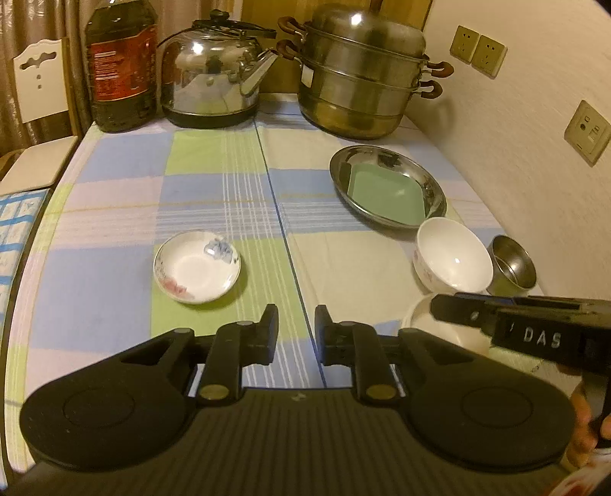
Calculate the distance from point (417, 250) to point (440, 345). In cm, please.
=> My estimate is 26.7 cm.
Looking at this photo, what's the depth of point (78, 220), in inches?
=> Looks like 13.4 in.
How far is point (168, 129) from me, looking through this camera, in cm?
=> Estimated at 52.3 cm.
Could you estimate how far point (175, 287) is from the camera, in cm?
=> Estimated at 30.8 cm.
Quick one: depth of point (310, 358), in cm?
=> Maybe 28.9 cm.
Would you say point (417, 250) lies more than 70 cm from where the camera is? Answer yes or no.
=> No
